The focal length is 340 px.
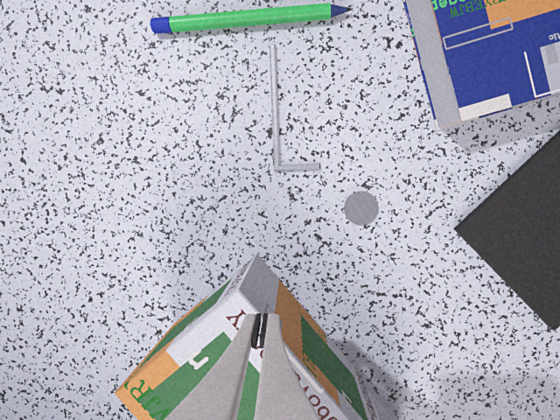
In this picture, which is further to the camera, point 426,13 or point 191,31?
point 191,31

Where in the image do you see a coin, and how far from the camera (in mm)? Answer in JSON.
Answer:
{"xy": [360, 207], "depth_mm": 235}

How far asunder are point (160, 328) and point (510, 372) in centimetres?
25.2

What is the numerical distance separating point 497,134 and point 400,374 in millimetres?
181

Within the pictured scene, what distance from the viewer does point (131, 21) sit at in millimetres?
234

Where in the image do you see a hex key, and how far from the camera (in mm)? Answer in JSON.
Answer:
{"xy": [275, 122], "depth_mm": 231}

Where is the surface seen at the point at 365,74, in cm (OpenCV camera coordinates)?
(5.8, -9.2, 23.1)

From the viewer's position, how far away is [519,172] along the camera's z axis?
0.23m

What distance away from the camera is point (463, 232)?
0.752ft

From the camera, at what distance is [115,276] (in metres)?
0.25

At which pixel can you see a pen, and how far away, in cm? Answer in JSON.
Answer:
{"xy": [246, 17], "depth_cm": 22.2}

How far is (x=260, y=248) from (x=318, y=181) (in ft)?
0.20

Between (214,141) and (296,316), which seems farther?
(214,141)

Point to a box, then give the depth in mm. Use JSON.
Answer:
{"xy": [216, 332], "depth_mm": 160}

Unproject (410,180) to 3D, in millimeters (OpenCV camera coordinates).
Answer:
(90, -20, 234)

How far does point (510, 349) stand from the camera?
24.0 centimetres

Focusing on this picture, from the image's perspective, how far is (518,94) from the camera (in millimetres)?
194

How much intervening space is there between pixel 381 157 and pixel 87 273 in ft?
0.74

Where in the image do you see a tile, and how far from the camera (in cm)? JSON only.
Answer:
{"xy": [524, 232], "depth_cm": 22.8}

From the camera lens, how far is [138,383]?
0.535 feet

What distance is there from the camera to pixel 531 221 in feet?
0.74

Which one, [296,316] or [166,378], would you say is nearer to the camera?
[166,378]
